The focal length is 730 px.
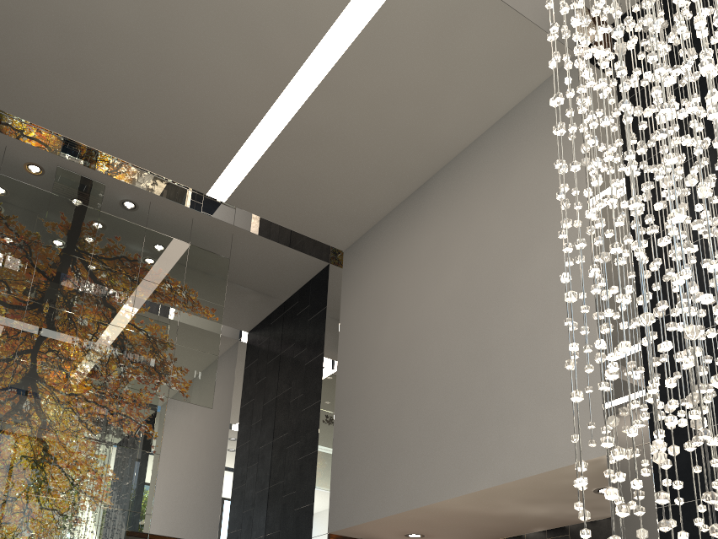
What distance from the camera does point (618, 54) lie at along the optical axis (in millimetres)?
3043

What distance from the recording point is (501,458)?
16.4 feet

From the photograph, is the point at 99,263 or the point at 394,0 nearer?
the point at 394,0

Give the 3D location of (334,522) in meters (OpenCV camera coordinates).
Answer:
(-0.23, 2.34, 6.52)

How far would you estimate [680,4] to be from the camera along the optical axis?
375cm

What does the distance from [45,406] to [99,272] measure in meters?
1.42

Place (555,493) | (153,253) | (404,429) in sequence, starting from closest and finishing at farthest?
(555,493) < (404,429) < (153,253)

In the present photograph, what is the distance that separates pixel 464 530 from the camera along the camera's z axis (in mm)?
6208

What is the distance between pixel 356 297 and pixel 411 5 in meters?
2.89

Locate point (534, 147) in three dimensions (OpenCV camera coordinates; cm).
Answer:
(135, -90, 597)

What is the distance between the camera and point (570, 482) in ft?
15.7

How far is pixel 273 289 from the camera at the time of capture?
898cm

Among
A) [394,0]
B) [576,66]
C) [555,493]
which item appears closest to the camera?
[576,66]

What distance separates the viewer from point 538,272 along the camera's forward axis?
539cm

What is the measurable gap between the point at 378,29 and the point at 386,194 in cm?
186

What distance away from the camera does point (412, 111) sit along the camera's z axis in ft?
21.3

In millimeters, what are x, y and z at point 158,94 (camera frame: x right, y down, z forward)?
(-1656, -1398, 6430)

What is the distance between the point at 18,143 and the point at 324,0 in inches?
127

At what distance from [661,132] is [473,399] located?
3148 mm

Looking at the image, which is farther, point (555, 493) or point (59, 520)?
point (59, 520)

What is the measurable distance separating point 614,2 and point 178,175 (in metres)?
5.03

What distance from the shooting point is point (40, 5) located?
5.77 meters
